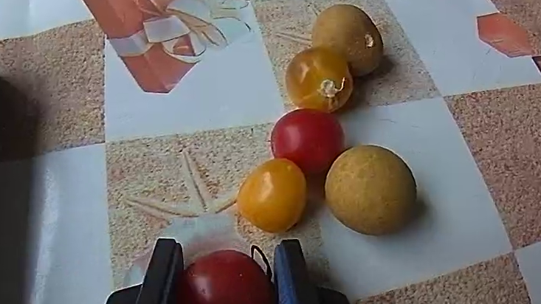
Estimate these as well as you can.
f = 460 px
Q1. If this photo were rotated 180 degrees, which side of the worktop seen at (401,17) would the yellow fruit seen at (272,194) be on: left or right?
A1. right

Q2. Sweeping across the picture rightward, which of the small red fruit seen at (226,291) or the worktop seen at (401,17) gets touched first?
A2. the small red fruit

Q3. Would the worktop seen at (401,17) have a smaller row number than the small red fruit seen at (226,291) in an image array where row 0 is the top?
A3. yes

